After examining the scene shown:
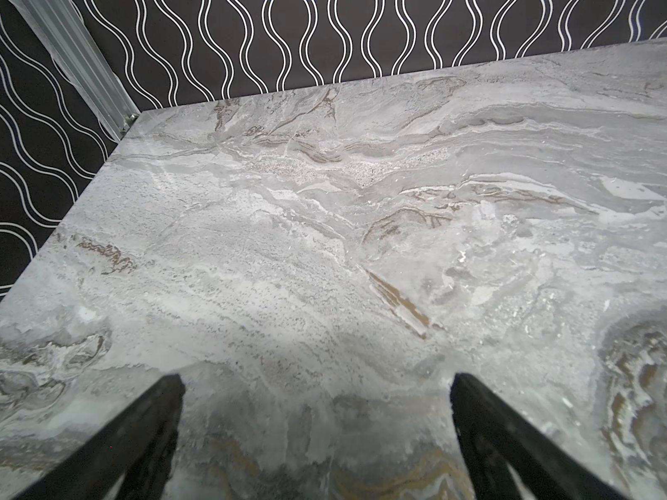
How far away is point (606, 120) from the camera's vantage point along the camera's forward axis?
256 millimetres

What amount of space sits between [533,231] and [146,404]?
0.226m

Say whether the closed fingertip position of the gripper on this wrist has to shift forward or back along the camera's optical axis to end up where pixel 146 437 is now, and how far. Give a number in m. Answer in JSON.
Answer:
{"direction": "back", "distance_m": 0.020}

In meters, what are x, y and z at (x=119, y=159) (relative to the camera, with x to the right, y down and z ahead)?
(-0.242, -0.095, 0.297)

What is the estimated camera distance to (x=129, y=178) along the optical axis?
274 millimetres

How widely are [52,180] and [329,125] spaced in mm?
328

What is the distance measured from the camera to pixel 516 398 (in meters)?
0.141

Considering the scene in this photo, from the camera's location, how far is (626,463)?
126 millimetres

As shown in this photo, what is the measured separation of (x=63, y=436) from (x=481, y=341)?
0.226 meters

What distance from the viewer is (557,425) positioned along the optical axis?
0.442 feet

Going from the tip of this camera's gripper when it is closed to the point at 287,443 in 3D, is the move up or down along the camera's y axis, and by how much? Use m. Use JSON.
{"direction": "down", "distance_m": 0.040}

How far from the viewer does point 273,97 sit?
34.3 centimetres

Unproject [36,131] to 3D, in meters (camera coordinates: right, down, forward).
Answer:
(-0.335, -0.124, 0.289)

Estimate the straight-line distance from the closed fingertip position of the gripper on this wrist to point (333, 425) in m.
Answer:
0.055

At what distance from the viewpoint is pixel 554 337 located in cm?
15.6

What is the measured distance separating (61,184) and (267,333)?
344 mm

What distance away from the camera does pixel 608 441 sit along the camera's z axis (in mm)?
130

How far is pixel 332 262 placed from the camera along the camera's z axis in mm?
194

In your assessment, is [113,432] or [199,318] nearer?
[113,432]

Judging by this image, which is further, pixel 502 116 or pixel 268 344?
pixel 502 116

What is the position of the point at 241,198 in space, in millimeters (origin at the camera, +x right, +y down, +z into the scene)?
(-81, -43, 240)

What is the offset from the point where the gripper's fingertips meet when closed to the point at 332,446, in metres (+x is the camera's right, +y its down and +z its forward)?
(0.005, 0.039, 0.039)

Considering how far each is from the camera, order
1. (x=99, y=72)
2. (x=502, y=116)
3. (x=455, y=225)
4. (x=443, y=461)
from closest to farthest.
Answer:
(x=443, y=461) → (x=455, y=225) → (x=502, y=116) → (x=99, y=72)

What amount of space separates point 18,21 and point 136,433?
1.483ft

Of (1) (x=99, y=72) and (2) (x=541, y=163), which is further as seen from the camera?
(1) (x=99, y=72)

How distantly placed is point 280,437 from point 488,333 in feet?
0.390

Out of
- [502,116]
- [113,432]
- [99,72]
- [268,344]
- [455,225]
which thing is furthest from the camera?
[99,72]
